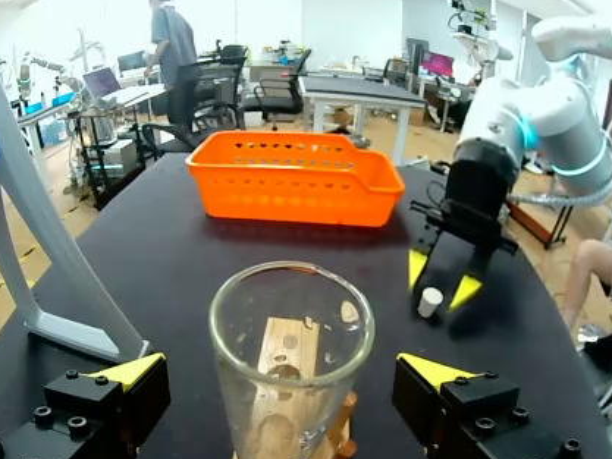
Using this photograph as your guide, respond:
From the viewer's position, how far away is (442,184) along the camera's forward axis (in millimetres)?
590

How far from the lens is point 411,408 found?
0.09 m

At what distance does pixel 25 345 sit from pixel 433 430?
1.219ft

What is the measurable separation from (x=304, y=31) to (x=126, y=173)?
3642 mm

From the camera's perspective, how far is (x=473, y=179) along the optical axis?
0.29 metres

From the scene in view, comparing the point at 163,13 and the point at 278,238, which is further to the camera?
the point at 163,13

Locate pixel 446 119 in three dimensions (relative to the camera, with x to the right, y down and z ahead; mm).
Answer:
(2153, -1674, 4186)

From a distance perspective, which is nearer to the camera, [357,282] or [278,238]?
[357,282]

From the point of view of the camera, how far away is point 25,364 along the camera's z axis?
0.20 meters

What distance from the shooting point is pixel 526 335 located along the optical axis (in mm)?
280

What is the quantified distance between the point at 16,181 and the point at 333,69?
3639 millimetres

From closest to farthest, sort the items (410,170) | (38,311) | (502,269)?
(38,311), (502,269), (410,170)

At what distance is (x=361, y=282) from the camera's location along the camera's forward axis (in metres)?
0.34

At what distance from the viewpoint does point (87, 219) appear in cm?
178.6

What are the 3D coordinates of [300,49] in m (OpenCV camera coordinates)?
(-0.030, -2.273, 3.453)

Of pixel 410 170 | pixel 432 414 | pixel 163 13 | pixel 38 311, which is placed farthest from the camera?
pixel 163 13

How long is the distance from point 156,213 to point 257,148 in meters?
0.20

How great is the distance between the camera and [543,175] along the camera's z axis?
3.30 meters

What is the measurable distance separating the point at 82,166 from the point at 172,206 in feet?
8.37

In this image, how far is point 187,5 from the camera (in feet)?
12.88

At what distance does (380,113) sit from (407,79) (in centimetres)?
70.5

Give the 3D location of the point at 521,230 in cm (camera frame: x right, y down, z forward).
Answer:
(165.2, -1.2, 196.8)

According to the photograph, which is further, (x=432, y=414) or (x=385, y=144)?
(x=385, y=144)
